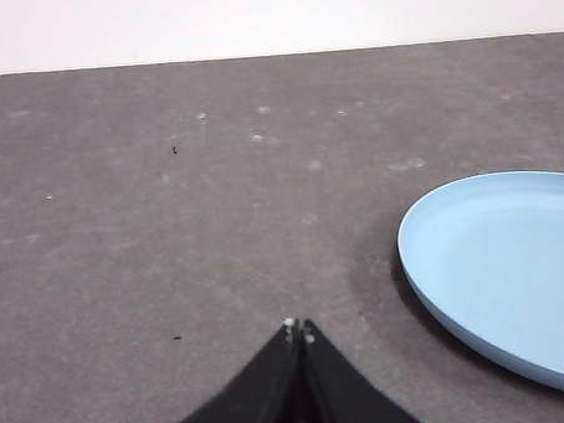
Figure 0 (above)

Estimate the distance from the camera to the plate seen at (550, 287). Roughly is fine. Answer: About 323 millimetres
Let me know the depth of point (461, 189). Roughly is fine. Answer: About 388 millimetres
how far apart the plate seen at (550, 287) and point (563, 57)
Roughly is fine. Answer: About 501 millimetres
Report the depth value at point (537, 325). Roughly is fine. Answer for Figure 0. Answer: About 297 millimetres
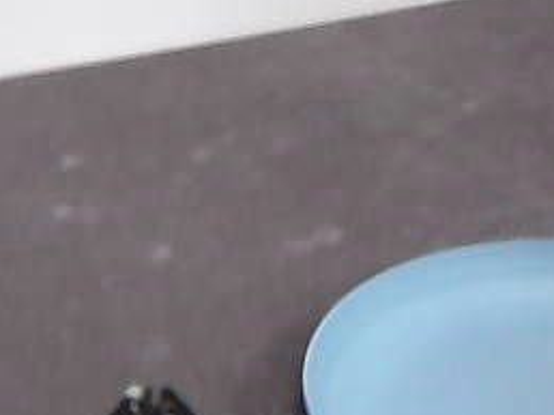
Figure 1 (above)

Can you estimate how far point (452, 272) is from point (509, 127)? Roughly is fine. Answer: About 219 millimetres
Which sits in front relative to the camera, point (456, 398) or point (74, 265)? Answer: Point (456, 398)
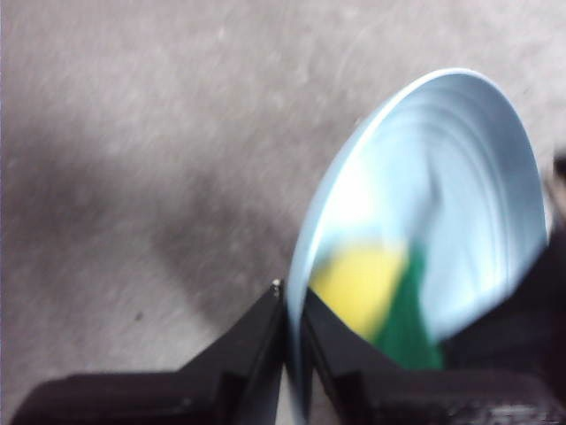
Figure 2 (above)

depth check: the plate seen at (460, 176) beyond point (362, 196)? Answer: Yes
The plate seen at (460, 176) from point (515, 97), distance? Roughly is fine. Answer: About 337 millimetres
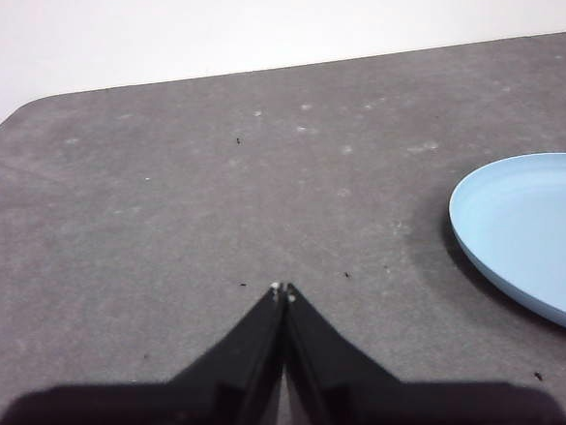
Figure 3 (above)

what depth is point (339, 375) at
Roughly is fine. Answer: About 80 millimetres
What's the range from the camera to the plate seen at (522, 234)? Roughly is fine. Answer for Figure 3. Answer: About 321 millimetres
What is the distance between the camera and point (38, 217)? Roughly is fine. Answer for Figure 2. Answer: About 231 millimetres
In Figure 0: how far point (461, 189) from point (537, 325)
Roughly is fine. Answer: About 120 millimetres
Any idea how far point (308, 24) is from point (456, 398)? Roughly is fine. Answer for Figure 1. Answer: About 524 millimetres
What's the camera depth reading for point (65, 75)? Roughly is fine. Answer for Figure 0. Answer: About 714 millimetres
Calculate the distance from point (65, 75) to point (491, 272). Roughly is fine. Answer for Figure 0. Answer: About 583 millimetres
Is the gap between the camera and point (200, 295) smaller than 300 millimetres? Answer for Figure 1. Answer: No
